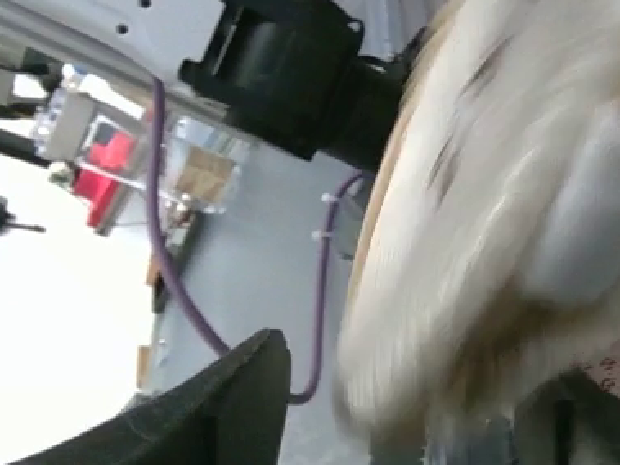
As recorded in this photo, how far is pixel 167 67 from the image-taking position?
15.55 inches

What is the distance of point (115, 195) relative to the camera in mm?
1388

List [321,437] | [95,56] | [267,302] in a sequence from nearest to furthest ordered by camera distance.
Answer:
1. [95,56]
2. [321,437]
3. [267,302]

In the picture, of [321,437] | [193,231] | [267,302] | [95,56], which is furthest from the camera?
[193,231]

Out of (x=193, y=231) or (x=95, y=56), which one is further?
(x=193, y=231)

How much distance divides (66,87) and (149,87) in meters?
0.372

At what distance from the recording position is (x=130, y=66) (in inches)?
16.36

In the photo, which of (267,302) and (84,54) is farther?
(267,302)

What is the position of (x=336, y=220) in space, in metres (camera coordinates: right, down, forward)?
(0.022, -0.009, 0.546)

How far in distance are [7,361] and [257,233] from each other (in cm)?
240.9

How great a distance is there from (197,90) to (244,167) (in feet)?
1.396

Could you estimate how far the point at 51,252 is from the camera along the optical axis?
3110 mm

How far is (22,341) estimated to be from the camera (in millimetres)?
2871

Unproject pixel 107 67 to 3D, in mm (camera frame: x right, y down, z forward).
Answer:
(-110, -91, 421)

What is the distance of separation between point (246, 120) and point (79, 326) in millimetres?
2733

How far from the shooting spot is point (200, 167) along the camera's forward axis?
809 mm

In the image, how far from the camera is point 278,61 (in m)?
0.391

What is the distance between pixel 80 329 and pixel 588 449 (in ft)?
9.913

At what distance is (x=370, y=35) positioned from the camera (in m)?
0.632

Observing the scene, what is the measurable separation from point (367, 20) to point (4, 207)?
9.376ft

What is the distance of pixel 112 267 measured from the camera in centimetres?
314.6

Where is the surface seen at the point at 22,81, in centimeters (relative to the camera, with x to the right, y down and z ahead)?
(-36.6, -19.5, 99.7)

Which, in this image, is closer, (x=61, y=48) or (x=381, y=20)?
(x=61, y=48)
